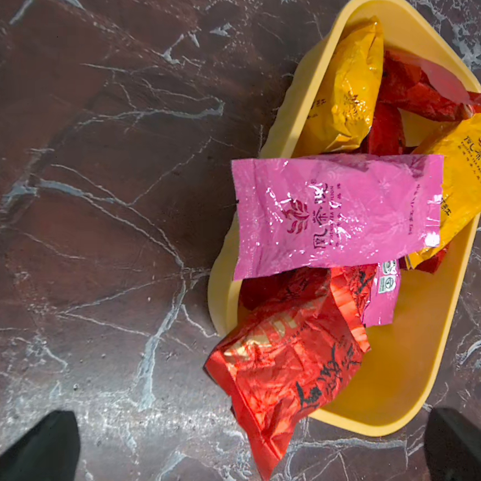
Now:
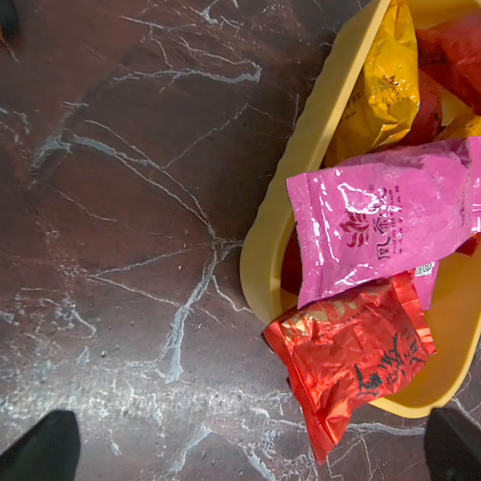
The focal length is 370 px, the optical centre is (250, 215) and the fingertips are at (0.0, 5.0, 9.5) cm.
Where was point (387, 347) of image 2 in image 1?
[326, 359]
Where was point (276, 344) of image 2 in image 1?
[218, 373]
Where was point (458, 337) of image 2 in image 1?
[424, 349]
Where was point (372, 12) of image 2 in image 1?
[326, 42]
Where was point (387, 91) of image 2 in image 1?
[348, 106]
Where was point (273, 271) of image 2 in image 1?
[231, 288]
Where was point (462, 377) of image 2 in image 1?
[428, 389]
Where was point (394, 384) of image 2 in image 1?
[333, 392]
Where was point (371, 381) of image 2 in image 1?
[311, 395]
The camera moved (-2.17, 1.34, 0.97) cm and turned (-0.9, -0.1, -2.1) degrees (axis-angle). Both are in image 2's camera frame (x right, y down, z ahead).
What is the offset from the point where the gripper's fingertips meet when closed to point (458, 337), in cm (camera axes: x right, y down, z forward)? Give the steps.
In image 1: (424, 349)
Lens distortion: small
Corrected for the turn = (424, 349) rotated by (0.9, 0.1, 2.1) degrees = (419, 349)
Shift in x = 419 - 458 = -39 px
Pixels from centre = 419 - 250 = 169 px
Depth = (focal length * move right - pixels from centre * move ahead) / shift = (370 * (-2.17) - 169 * 0.97) / (-39) = (-802.9 - 163.93) / (-39) = -966.83 / (-39) = 24.8 cm
Right of the camera: about 13.9 cm
Down from the camera: about 7.6 cm
From the fingertips = (right, down, depth) - fingertips = (13.9, 7.6, 24.8) - (0.0, 5.0, 9.5) = (13.9, 2.6, 15.3) cm
Between the fingers? no
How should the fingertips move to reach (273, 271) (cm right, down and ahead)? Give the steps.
In image 1: (231, 288)
Lens distortion: small
Corrected for the turn = (231, 288) rotated by (0.9, 0.1, 2.1) degrees = (229, 281)
Shift in x = 229 - 273 = -44 px
Pixels from centre = 229 - 250 = -21 px
Depth = (focal length * move right - pixels from centre * move ahead) / shift = (370 * (-2.17) - (-21) * 0.97) / (-44) = (-802.9 - (-20.37)) / (-44) = -782.53 / (-44) = 17.8 cm
Right of the camera: about 1.1 cm
Down from the camera: about 2.5 cm
From the fingertips = (right, down, depth) - fingertips = (1.1, 2.5, 17.8) - (0.0, 5.0, 9.5) = (1.1, -2.5, 8.3) cm
Between the fingers? no
